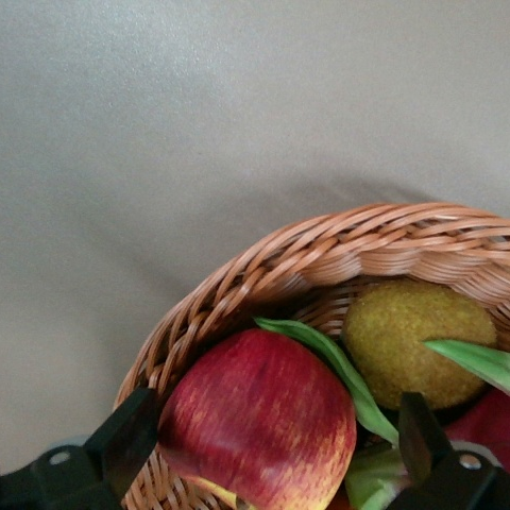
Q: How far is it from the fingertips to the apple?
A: 1.4 in.
